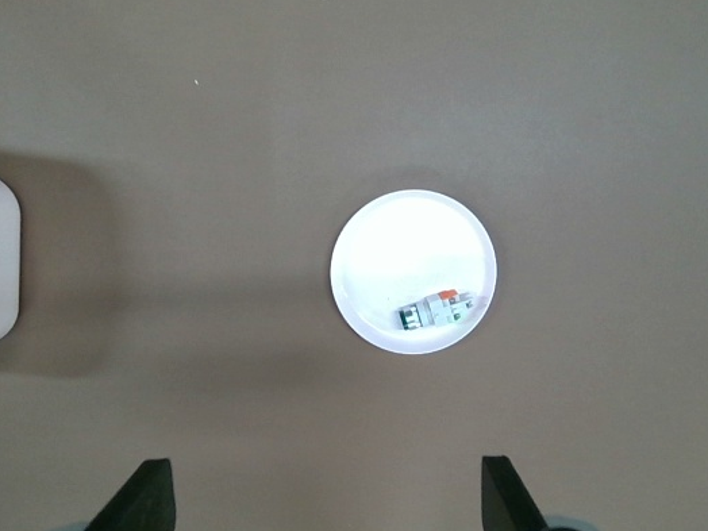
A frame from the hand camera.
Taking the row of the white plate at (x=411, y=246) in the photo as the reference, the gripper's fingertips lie below it.
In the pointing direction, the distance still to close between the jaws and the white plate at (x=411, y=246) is 43.2 cm.
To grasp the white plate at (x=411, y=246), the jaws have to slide right.
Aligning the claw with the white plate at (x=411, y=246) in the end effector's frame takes 7.0 cm to the right and 4.4 cm up.
